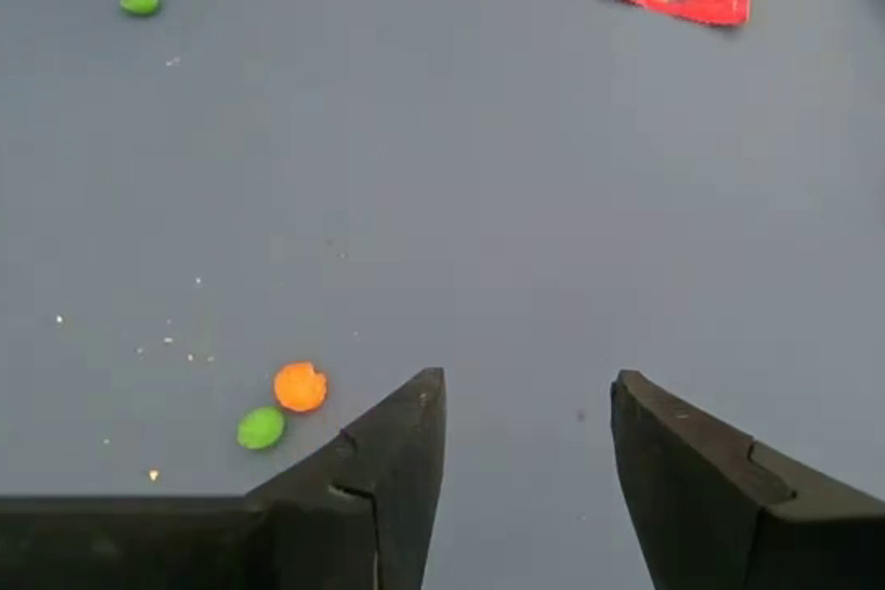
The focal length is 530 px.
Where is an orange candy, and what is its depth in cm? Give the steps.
Location: (300, 384)
Edge pixels: (274, 386), (325, 386)
Size in pixels = 325 - 274 = 51 px
Actual size ≈ 1.6 cm
Distance from the camera = focal length · actual size / size in pixels = 530 · 1.6 / 51 = 16.6 cm
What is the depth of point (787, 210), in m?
0.227
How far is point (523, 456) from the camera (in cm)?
17.8
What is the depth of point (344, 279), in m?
0.193
